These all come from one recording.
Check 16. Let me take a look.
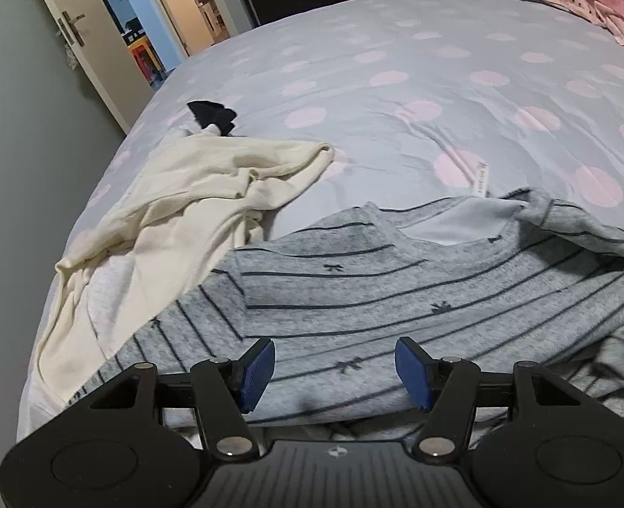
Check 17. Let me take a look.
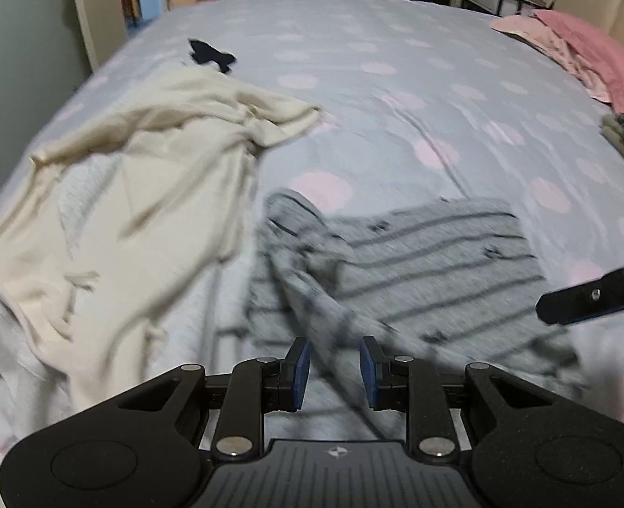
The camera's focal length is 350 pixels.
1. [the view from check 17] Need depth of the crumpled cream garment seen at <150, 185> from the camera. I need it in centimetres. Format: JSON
{"result_cm": 31.2}
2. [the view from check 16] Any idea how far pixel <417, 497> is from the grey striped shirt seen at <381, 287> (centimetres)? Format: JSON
{"result_cm": 24.8}
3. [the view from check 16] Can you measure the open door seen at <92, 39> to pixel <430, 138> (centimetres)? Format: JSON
{"result_cm": 208.4}
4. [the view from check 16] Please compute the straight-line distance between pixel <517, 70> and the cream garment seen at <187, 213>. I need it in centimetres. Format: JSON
{"result_cm": 62.1}
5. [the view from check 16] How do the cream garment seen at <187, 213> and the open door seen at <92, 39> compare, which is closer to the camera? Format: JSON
{"result": "cream garment"}
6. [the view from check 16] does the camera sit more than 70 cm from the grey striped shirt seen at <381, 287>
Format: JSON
{"result": false}
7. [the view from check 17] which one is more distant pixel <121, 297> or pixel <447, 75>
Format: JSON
{"result": "pixel <447, 75>"}
